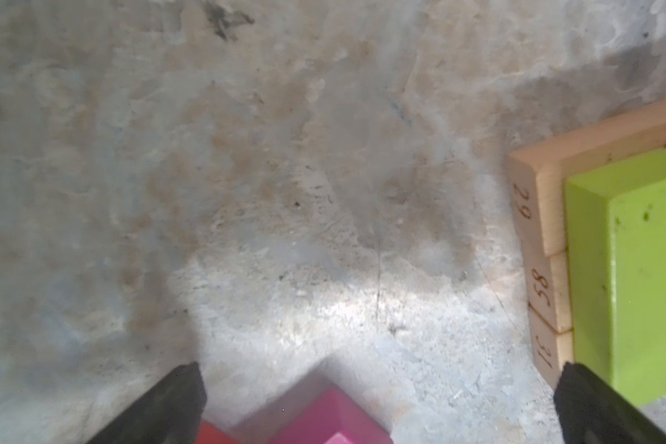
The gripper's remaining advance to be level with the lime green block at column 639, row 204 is 0.012 meters.
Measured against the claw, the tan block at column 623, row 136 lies right.
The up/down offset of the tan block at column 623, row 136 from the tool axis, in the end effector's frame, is 0.050 meters up.
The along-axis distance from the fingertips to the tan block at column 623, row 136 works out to 0.029 meters.
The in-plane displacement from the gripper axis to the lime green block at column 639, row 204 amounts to 0.060 meters to the right and 0.042 meters up.
